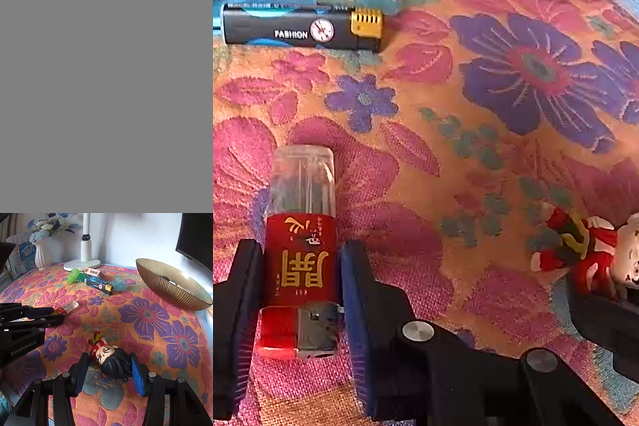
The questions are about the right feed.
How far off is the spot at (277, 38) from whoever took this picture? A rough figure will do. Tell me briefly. In this image, the depth of the spot at (277, 38) is roughly 18 cm.
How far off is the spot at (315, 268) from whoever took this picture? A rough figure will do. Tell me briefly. In this image, the depth of the spot at (315, 268) is roughly 12 cm.
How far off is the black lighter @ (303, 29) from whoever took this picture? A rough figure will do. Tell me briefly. In this image, the depth of the black lighter @ (303, 29) is roughly 18 cm.
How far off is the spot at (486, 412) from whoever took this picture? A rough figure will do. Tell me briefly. In this image, the depth of the spot at (486, 412) is roughly 8 cm.
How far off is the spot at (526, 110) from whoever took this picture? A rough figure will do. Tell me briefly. In this image, the depth of the spot at (526, 110) is roughly 20 cm.
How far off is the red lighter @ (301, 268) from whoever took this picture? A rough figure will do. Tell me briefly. In this image, the depth of the red lighter @ (301, 268) is roughly 11 cm.
